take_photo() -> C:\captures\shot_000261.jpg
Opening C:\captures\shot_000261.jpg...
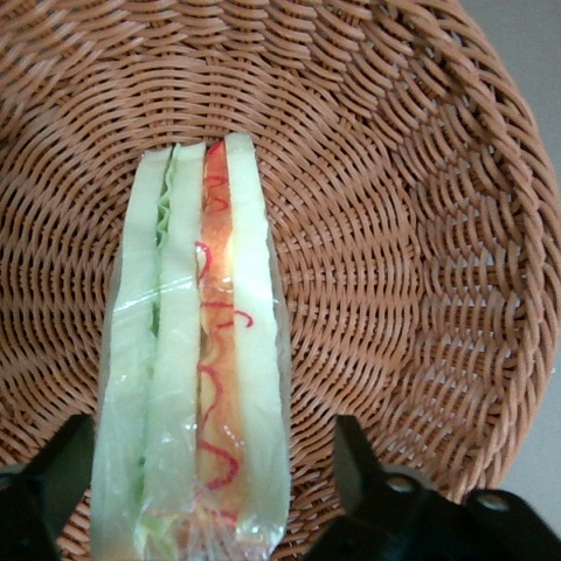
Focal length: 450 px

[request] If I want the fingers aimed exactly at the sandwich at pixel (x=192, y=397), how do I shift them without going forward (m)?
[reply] Left: 0.004 m / up: 0.030 m
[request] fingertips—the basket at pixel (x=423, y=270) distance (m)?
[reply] 0.122 m
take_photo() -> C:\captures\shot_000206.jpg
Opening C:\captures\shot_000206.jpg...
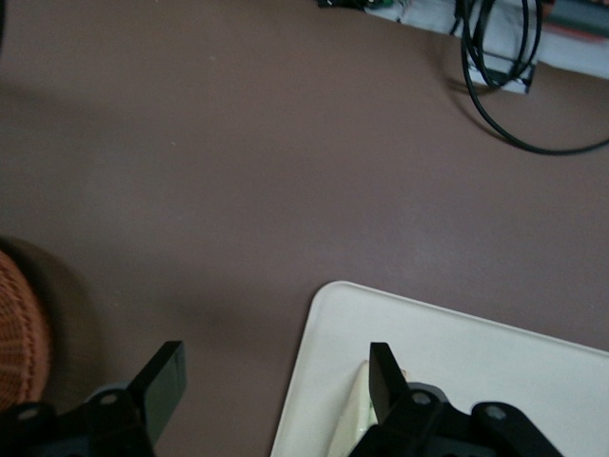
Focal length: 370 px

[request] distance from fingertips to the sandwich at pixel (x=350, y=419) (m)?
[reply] 0.294 m
